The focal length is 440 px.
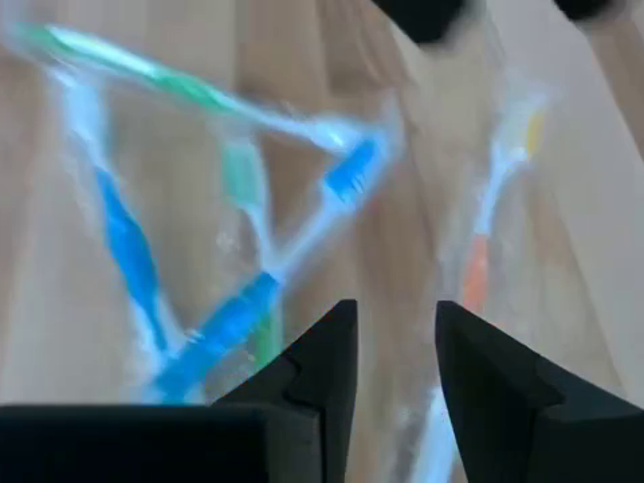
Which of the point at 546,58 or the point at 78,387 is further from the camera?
the point at 546,58

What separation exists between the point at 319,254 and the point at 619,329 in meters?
0.12

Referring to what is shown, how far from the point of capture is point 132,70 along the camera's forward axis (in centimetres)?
20.8

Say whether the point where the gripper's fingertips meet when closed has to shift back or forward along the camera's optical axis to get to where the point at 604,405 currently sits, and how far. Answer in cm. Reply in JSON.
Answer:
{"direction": "back", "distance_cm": 5.3}

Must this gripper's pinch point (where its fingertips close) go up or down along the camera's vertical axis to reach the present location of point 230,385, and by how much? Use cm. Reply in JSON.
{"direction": "down", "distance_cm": 3.1}

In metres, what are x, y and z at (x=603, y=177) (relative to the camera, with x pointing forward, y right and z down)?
(0.175, 0.120, -0.027)

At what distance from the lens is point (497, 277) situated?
16.2 centimetres

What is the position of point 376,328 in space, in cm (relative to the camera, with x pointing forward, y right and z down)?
(15.8, 2.0, 3.2)

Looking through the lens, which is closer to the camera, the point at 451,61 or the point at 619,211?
the point at 619,211

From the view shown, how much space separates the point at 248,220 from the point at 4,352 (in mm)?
99

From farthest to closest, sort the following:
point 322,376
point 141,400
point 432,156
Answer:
point 432,156
point 141,400
point 322,376

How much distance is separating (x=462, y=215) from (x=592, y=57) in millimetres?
112

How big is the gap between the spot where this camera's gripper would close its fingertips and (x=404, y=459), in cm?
6.3

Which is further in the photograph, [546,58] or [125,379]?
[546,58]

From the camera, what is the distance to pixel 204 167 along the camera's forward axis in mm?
190

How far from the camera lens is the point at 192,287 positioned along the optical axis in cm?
16.9

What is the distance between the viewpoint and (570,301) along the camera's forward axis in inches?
6.16

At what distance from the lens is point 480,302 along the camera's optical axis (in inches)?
6.25

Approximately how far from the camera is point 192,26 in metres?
0.22

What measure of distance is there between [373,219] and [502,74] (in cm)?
9.9

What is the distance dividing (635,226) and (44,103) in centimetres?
26.5

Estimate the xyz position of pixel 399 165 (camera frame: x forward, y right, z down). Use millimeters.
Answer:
(184, 33, -32)

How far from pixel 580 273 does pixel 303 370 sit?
5.45 inches

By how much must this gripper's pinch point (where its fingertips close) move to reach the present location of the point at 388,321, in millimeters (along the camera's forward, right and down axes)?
(51, 6, 11)

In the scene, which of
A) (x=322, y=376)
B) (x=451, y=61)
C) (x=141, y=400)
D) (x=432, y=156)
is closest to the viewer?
(x=322, y=376)

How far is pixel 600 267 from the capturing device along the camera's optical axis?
0.16 metres

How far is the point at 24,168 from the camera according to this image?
196 mm
